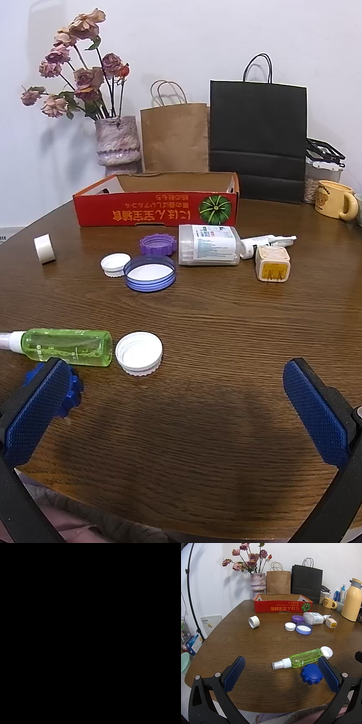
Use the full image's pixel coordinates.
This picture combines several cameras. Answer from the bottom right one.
the mug located at [329, 603] or the green spray bottle located at [304, 659] nearer to camera
=> the green spray bottle
Q: distance between the white cap located at [290, 626] and the green spray bottle located at [304, 659]?
=> 157 millimeters
Which is nearer to the camera, would you say: the round wooden table located at [261, 648] or the vase located at [258, 585]?
=> the round wooden table
